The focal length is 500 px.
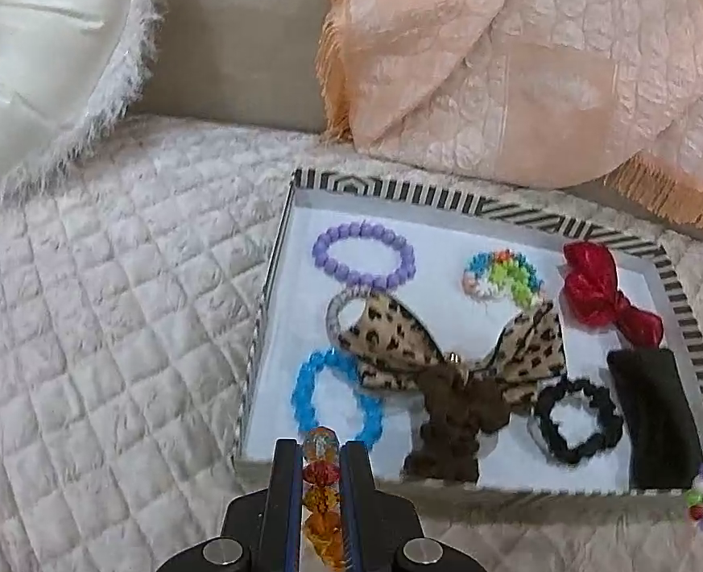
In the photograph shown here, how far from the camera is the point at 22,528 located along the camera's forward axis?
200mm

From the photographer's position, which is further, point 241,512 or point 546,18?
point 546,18

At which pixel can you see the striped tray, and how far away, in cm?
[473, 204], 37.6 cm

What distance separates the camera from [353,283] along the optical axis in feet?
1.108

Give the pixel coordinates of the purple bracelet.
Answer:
[364,251]

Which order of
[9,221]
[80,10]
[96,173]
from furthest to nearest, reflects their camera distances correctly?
[96,173]
[9,221]
[80,10]

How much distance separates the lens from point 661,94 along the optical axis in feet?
1.172

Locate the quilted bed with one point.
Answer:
[0,376]

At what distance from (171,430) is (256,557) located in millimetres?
204

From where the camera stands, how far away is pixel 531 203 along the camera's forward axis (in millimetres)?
452

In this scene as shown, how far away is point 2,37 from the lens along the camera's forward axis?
0.284 meters

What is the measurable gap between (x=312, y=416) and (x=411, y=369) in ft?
0.202

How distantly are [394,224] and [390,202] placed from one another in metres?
0.018

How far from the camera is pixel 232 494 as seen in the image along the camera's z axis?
0.238m

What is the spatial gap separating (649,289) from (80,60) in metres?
0.514

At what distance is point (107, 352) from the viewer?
0.284m

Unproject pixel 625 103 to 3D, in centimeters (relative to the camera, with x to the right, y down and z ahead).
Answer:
(24.3, -16.7, 37.3)

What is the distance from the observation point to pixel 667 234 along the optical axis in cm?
46.6

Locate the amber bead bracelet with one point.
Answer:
[320,498]

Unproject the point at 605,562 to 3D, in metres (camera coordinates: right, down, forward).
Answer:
(0.155, 0.158, 0.234)

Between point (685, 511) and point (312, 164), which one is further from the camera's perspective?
point (312, 164)
